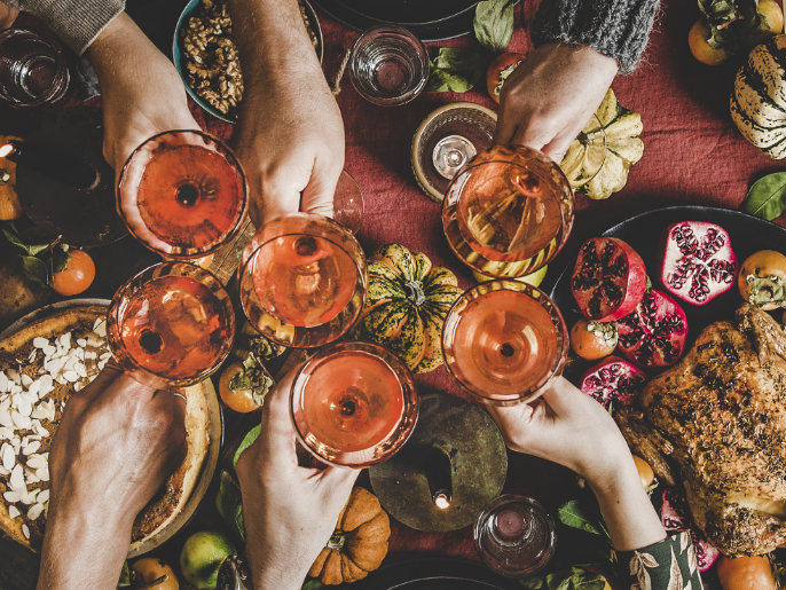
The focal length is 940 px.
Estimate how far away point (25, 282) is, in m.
0.73
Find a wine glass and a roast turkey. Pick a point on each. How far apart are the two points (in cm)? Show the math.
Wine glass: pixel (508, 212), depth ≈ 62.4 cm
Roast turkey: pixel (752, 439), depth ≈ 71.0 cm
Offset across the image ≈ 25.5 cm
Depth offset = 71.0 − 62.4 = 8.6 cm
Total distance = √(offset across the image² + depth offset²) = √(25.5² + 8.6²) = 26.9 cm
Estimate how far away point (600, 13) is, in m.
0.66
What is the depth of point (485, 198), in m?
0.63
